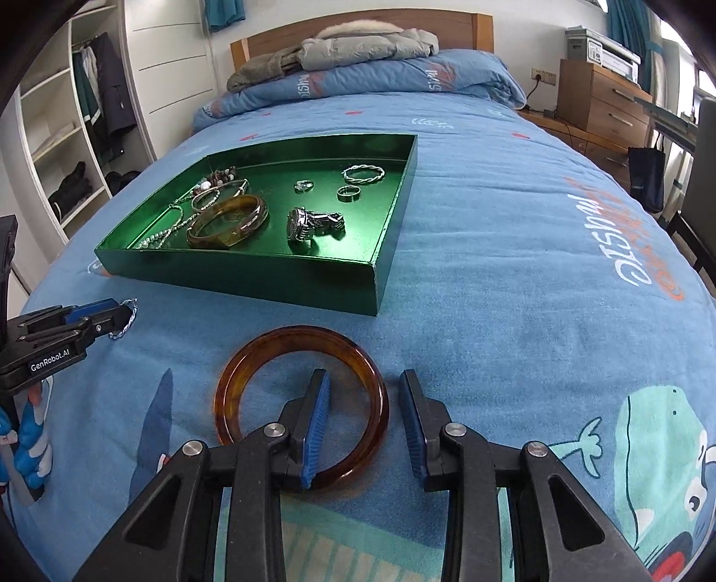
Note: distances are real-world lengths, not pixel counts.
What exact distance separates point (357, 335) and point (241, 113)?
138.8 cm

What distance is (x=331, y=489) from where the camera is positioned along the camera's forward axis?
88 millimetres

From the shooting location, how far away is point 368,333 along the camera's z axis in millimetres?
133

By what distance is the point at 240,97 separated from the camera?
3.022 feet

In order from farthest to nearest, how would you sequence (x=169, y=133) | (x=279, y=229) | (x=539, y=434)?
(x=169, y=133) → (x=279, y=229) → (x=539, y=434)

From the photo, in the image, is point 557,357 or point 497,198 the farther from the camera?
point 497,198

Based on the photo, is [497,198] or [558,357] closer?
[558,357]

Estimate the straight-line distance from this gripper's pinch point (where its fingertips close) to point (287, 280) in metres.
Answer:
0.064

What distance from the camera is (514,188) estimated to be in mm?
227

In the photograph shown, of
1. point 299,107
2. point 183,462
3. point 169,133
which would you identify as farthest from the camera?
point 169,133

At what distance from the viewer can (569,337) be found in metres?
0.115

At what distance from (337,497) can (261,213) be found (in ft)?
0.657

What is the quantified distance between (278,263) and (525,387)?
0.423 ft

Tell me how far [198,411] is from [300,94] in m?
1.258

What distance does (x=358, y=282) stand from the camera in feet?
0.410

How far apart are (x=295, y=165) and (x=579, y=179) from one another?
372 millimetres

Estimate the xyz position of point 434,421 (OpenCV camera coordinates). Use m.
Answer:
(0.022, 0.037, 0.081)

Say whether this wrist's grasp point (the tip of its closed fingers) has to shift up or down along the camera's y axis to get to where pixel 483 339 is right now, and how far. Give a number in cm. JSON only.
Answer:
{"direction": "up", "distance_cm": 2.0}

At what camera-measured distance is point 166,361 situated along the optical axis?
0.128 meters

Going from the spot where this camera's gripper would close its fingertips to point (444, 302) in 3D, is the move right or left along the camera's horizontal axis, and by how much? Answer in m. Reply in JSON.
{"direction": "right", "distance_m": 0.041}

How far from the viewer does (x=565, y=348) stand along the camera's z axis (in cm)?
11.1

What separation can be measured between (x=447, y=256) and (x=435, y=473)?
0.130 meters

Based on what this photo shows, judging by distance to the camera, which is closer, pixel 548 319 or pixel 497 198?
pixel 548 319

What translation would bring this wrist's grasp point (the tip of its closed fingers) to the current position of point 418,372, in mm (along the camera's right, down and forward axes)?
(22, -7, -12)

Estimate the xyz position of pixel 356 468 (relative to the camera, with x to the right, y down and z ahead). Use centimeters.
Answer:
(-0.3, 6.1, 9.0)

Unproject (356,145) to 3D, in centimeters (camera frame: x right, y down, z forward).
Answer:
(-0.9, -17.8, 27.1)

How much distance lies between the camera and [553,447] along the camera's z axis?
84mm
